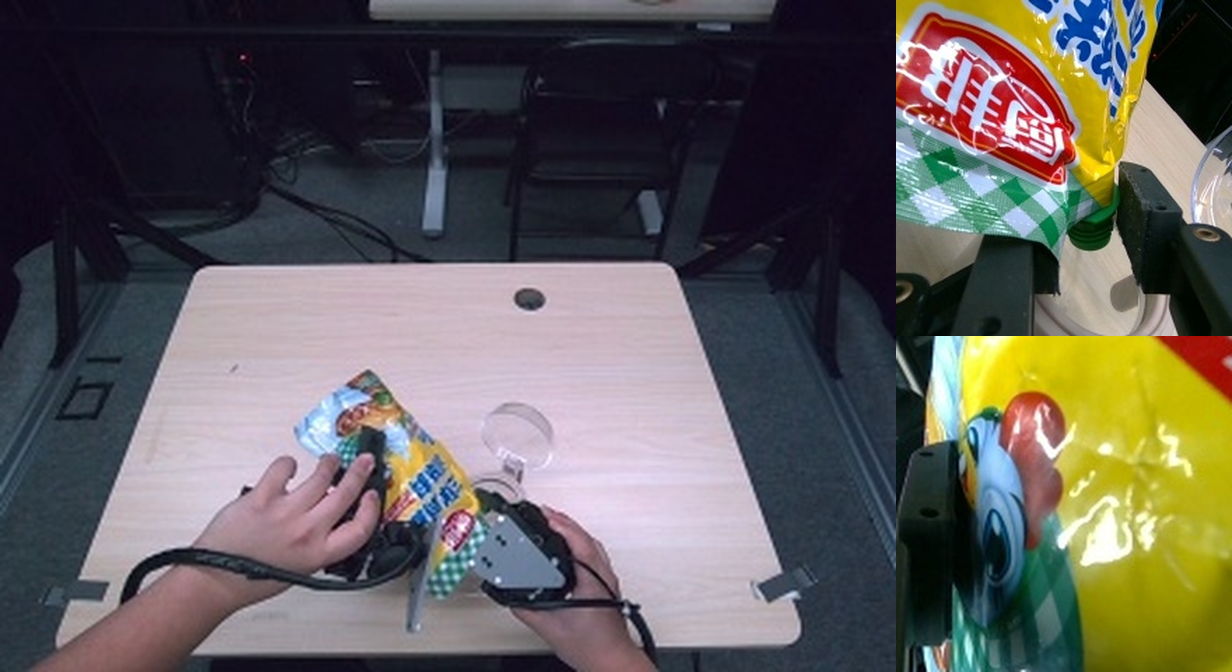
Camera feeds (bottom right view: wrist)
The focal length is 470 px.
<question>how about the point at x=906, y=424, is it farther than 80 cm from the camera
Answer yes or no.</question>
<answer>Yes</answer>
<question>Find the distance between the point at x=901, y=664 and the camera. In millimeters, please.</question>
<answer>57 mm.</answer>
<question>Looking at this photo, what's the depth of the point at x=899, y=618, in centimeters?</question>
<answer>Around 6.4 cm.</answer>
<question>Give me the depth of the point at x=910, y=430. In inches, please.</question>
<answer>The point at x=910, y=430 sits about 68.5 in away.</answer>
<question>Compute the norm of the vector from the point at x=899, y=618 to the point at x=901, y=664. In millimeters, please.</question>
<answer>I'd say 8 mm.</answer>
